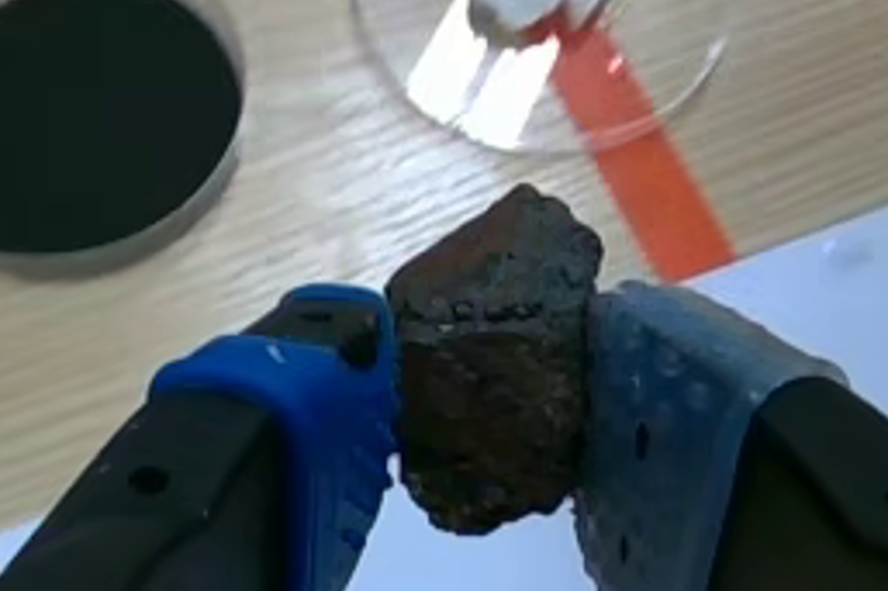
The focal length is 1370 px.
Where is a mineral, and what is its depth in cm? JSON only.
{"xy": [495, 347], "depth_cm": 13.9}
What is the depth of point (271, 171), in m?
0.31
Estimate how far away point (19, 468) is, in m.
0.28
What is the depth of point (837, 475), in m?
0.10
